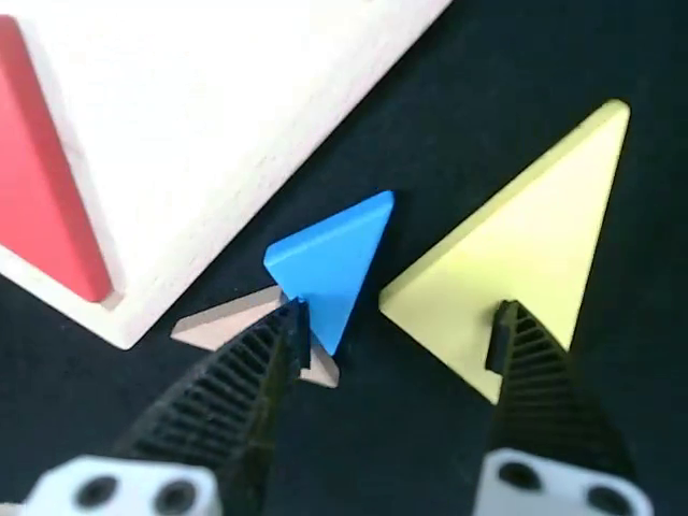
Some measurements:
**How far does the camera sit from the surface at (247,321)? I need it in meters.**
0.128

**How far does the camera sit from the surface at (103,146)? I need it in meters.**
0.111

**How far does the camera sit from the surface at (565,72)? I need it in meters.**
0.100

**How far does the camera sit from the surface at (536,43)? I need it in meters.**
0.097

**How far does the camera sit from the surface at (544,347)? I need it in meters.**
0.104

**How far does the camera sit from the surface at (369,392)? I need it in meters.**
0.150

